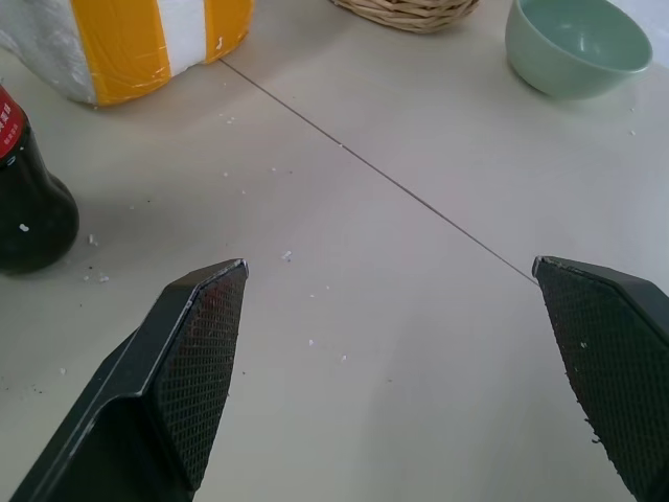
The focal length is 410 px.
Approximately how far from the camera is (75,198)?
239mm

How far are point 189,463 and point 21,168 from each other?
176 mm

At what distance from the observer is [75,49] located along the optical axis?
225 millimetres

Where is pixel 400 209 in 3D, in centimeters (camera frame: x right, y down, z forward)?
(5.1, -2.9, 29.6)

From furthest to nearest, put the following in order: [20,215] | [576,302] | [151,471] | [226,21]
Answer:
1. [226,21]
2. [20,215]
3. [576,302]
4. [151,471]

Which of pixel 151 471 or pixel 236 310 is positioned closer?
pixel 151 471

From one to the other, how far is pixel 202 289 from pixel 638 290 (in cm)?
7.8

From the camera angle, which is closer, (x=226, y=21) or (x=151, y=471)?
(x=151, y=471)

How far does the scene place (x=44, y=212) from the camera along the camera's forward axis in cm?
19.8

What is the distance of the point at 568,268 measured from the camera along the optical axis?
87 mm

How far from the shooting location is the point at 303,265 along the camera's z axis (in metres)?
0.252

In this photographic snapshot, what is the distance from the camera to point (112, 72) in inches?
9.79

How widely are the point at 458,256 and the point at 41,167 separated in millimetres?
250

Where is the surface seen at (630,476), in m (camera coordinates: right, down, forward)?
(0.049, 0.037, 0.066)

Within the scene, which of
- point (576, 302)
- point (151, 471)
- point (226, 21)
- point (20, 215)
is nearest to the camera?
point (151, 471)

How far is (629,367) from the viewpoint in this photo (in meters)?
0.068

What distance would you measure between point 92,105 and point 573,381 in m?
0.315

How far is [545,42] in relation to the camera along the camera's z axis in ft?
1.186

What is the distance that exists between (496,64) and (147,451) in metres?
0.476

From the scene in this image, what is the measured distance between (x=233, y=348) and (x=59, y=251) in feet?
0.558

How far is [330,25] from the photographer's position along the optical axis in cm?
38.9

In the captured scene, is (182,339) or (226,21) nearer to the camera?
(182,339)

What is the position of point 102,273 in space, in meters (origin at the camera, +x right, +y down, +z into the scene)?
(-0.123, 0.013, 0.219)
